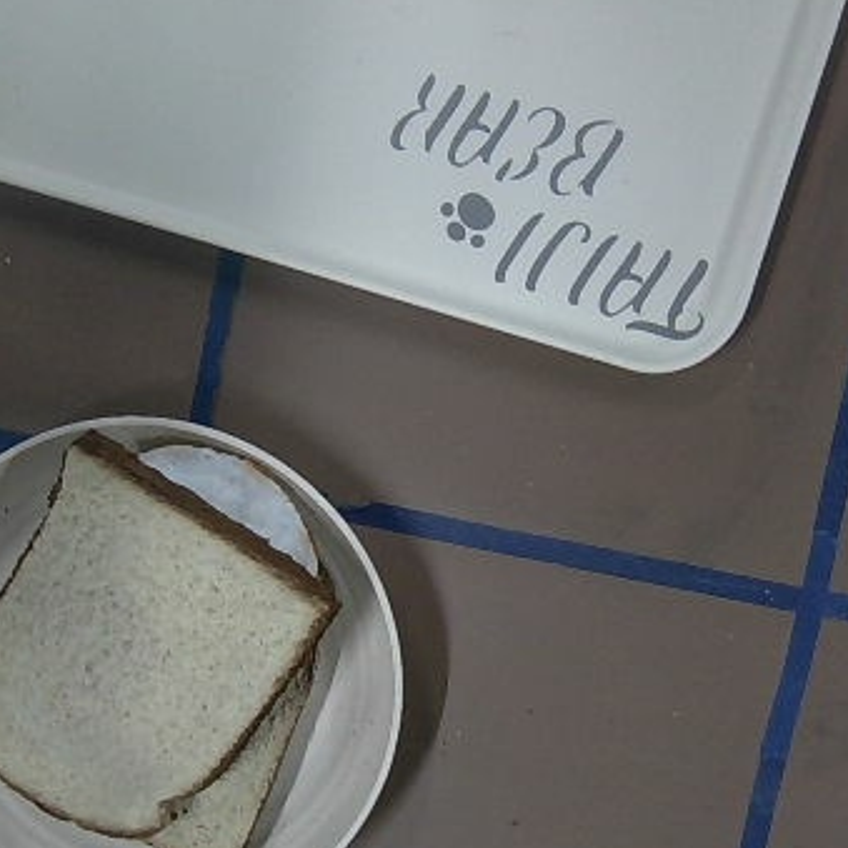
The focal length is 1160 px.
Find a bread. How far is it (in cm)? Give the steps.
Position in the image: (148, 631)
Opposite edges: (11, 581), (250, 737)
Apparent size = √((250 - 11)² + (737 - 581)²) = 285 px
Real size ≈ 10.3 cm
Depth = focal length · real size / apparent size = 1160 · 10.3 / 285 = 41.9 cm
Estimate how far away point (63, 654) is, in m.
0.426
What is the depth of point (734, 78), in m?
0.430
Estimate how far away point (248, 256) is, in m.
0.443
